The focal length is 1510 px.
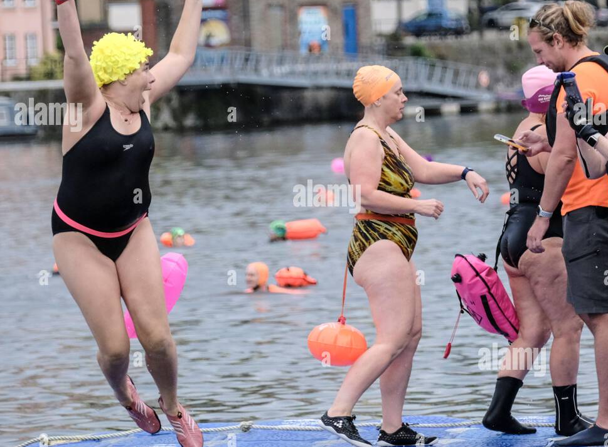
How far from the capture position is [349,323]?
1478 cm

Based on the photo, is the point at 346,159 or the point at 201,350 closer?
the point at 346,159

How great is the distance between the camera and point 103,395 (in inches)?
458

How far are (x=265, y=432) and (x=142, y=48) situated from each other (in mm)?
2488

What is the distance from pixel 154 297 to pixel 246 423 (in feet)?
5.59

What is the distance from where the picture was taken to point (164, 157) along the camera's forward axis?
150 ft

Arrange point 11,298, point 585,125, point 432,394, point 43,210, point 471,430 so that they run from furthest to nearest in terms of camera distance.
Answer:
point 43,210 → point 11,298 → point 432,394 → point 471,430 → point 585,125

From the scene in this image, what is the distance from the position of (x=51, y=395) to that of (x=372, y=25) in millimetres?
65100

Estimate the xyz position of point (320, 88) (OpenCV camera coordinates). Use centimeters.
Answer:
(70, -576, 6469)

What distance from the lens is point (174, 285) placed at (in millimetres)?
8785

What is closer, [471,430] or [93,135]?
[93,135]

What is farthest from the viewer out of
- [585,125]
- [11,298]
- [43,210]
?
[43,210]

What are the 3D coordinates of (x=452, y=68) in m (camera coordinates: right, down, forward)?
(6.80, -7.10, 68.98)

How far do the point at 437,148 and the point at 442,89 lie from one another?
2250cm

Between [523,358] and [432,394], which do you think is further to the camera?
[432,394]

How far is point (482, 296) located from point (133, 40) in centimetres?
230

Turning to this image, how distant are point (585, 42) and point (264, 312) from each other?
27.7 ft

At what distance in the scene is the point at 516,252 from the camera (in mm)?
8108

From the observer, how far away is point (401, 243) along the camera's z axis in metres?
8.01

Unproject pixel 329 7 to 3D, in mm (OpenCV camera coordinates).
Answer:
(1232, -10580, 74195)

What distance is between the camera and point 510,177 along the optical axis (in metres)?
8.34

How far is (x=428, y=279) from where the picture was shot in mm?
18041

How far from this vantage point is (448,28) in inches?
2942
